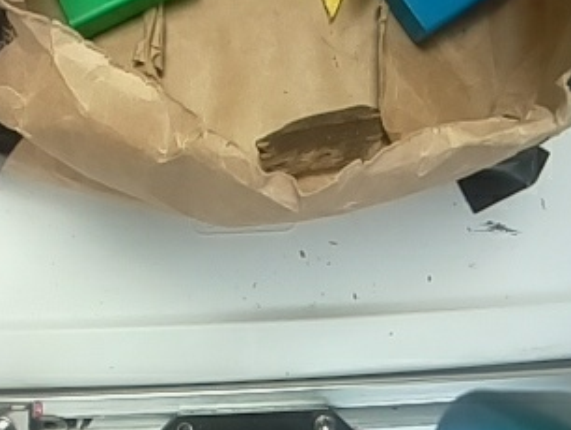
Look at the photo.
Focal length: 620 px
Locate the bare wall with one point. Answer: No bare wall in view, so I can't say.
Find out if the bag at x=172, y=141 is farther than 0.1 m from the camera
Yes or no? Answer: yes
